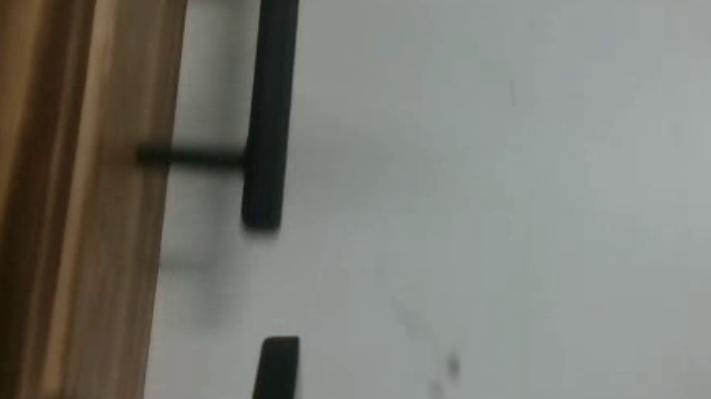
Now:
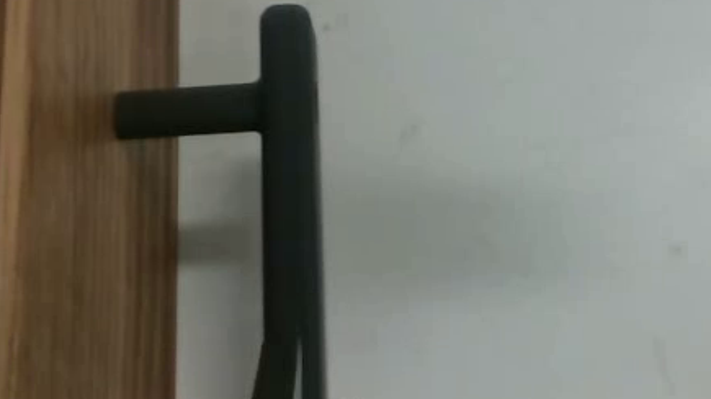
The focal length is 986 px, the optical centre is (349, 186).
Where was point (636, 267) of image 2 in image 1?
[504, 36]
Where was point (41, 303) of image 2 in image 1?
out of view
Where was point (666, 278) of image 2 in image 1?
[522, 45]
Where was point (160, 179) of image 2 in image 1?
out of view
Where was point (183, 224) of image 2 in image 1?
out of view
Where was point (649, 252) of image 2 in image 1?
[514, 28]
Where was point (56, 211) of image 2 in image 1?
out of view
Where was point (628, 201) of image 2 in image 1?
out of view
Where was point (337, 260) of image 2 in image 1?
[300, 14]
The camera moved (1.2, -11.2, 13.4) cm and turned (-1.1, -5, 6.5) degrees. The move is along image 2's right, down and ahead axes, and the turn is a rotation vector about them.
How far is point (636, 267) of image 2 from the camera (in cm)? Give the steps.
In image 1: (504, 36)
Lens distortion: small
Without the rotation = (504, 36) rotated by (1.1, 5, -6.5) degrees = (575, -8)
Parallax in y = -8 − 267 = -275 px
Pixels from centre = -8 − 186 = -194 px
Depth = (focal length × move down − pixels from centre × move ahead) / parallax = (986 × (-11.2) − (-194) × 13.4) / (-275) = (-11043.2 − (-2599.6)) / (-275) = -8443.6 / (-275) = 30.7 cm
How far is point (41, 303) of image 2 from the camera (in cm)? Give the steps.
In image 1: out of view, so can't triangulate
Estimated depth ≈ 21.3 cm
